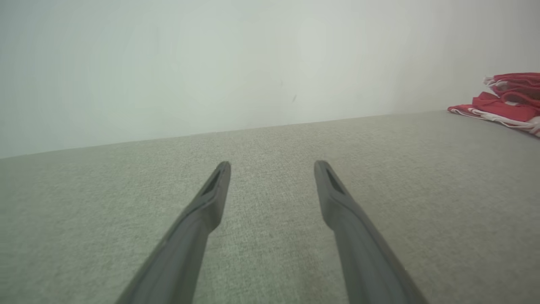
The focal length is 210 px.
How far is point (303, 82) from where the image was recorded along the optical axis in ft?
1.567

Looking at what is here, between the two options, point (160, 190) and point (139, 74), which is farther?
point (139, 74)

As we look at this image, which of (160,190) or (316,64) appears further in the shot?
(316,64)

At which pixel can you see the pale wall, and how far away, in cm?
(211, 63), 40.7 cm

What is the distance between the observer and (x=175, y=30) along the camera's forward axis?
0.366 m

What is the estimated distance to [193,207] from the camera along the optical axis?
0.249ft

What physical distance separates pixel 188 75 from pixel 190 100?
0.049m

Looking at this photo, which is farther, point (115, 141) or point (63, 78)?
point (115, 141)

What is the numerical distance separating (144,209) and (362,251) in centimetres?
15.5

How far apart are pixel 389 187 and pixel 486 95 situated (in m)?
0.396

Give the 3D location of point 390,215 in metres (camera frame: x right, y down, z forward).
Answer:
(0.088, 0.041, 0.149)

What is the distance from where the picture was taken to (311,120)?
0.528m

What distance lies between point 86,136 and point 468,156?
2.088 ft

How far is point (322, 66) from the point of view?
1.547 feet

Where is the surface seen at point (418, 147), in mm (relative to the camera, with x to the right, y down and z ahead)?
(180, -16, 246)

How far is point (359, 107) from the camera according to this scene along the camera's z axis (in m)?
0.547

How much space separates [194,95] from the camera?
42.6 cm

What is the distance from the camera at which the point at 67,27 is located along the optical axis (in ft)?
1.048
